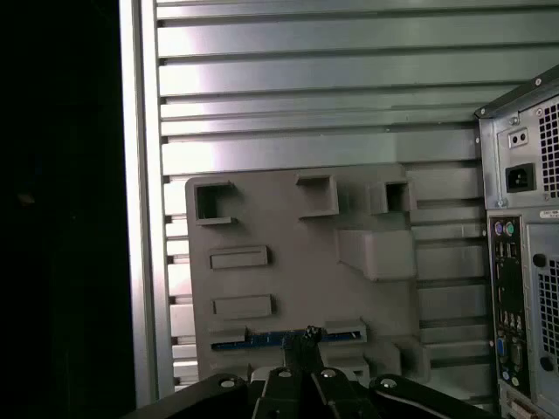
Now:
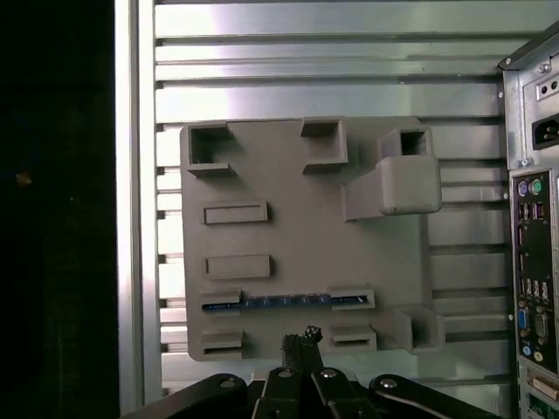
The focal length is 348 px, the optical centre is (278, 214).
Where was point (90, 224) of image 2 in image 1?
[90, 240]
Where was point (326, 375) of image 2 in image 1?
on the gripper
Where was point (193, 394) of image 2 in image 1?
on the gripper
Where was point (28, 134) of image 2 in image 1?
[29, 156]
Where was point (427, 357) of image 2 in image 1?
hidden
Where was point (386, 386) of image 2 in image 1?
on the gripper
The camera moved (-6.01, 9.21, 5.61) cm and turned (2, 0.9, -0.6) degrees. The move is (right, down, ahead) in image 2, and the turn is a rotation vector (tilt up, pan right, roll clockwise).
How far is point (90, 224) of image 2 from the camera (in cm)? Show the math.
Match in image 1: (90, 240)
Lens distortion: small
Without the rotation = (90, 240) rotated by (-2, -0.9, 0.6) degrees = (82, 251)
Shift in y = 251 − 224 = 27 px
Pixels from centre = 251 − 214 = 37 px
Depth = (focal length × move down − pixels from centre × move ahead) / shift = (348 × 9.21 − 37 × 5.61) / 27 = (3205.08 − 207.57) / 27 = 2997.51 / 27 = 111.0 cm
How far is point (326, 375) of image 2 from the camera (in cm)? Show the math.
Match in image 1: it moves with the camera, so can't triangulate
Depth ≈ 10.9 cm
